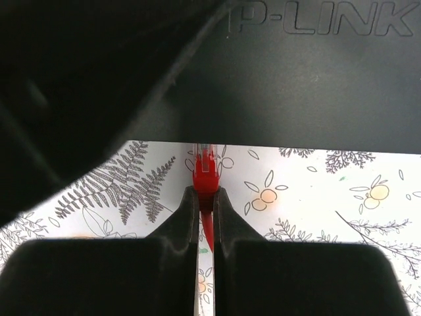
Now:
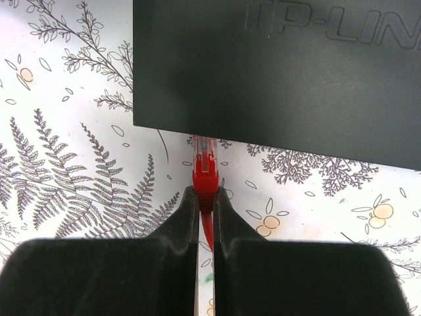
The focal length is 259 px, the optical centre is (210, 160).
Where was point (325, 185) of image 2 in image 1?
[328, 162]
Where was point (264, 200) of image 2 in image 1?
[264, 172]
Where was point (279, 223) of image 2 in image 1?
[277, 197]
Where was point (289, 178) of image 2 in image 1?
[293, 151]
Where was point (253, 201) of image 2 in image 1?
[253, 173]
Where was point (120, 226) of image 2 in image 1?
[104, 190]
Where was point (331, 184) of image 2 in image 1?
[334, 160]
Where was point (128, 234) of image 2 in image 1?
[112, 200]
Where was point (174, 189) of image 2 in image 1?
[170, 153]
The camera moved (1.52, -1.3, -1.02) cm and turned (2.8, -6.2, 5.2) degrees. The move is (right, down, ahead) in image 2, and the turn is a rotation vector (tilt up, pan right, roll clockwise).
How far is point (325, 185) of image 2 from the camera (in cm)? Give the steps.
Match in image 1: (328, 162)
Lens distortion: small
With the camera's turn undone = (328, 162) rotated by (-2.8, 6.2, -5.2) degrees = (364, 162)
Parallax in x = 364 − 325 = 39 px
Pixels from centre = 364 − 210 = 154 px
Depth = (focal length × move right − pixels from centre × move ahead) / parallax = (259 × 1.52 − 154 × (-1.02)) / 39 = (393.68 − (-157.08)) / 39 = 550.76 / 39 = 14.1 cm
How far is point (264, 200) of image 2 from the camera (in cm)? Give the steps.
Match in image 1: (264, 172)
Lens distortion: small
With the camera's turn undone = (264, 172) rotated by (-2.8, 6.2, -5.2) degrees = (296, 179)
Parallax in x = 296 − 264 = 32 px
Pixels from centre = 296 − 210 = 86 px
Depth = (focal length × move right − pixels from centre × move ahead) / parallax = (259 × 1.52 − 86 × (-1.02)) / 32 = (393.68 − (-87.72)) / 32 = 481.4 / 32 = 15.0 cm
